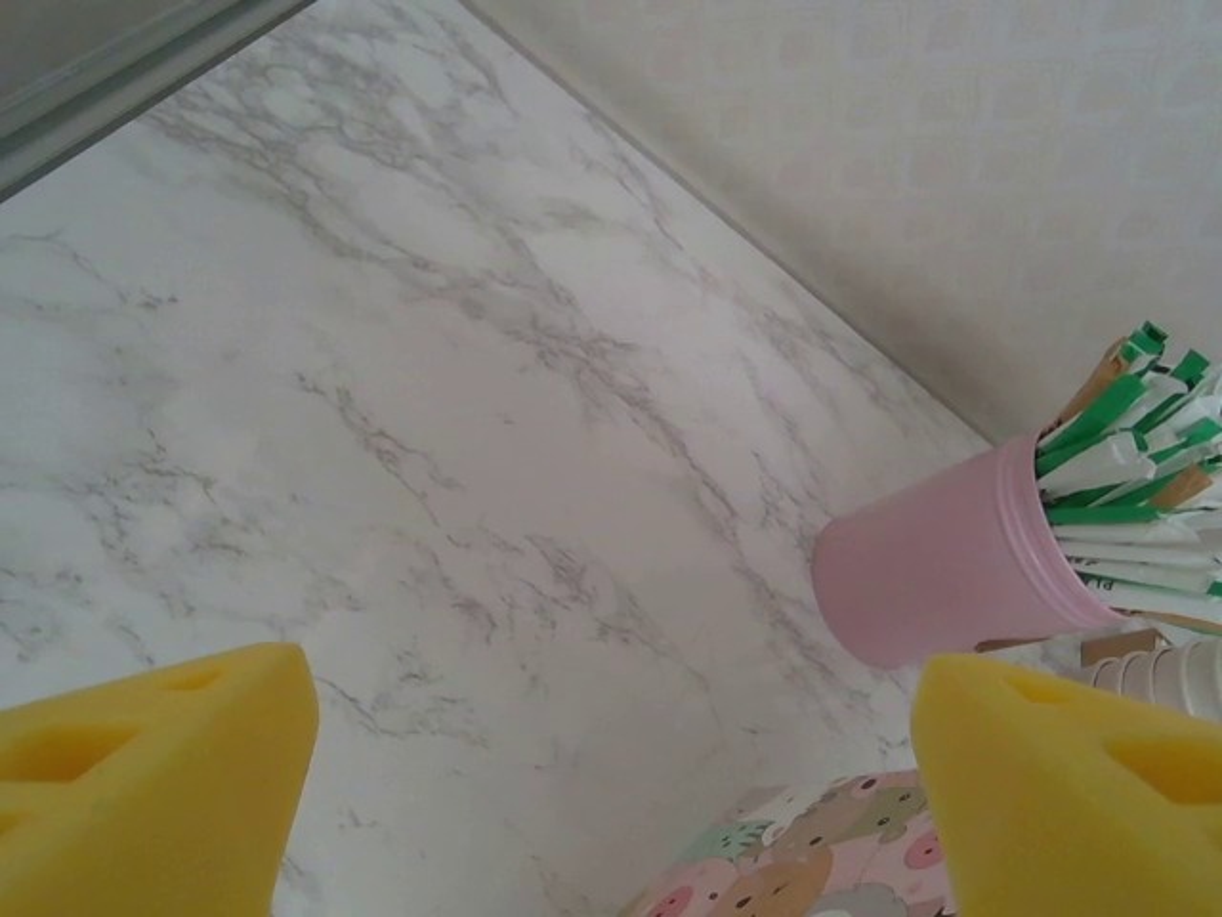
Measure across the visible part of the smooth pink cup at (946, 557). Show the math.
Actual size ≈ 9.5 cm
Endpoints: (914, 486), (985, 641)
Size in pixels = sqrt((985 - 914)^2 + (641 - 486)^2) = 170 px
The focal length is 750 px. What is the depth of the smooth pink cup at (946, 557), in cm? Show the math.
Depth = focal length * actual size / size in pixels = 750 * 9.5 / 170 = 41.9 cm
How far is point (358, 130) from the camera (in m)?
0.442
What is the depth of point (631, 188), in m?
0.550
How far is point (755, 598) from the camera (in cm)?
45.6
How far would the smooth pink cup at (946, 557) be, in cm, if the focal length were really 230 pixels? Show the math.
Depth = focal length * actual size / size in pixels = 230 * 9.5 / 170 = 12.9 cm
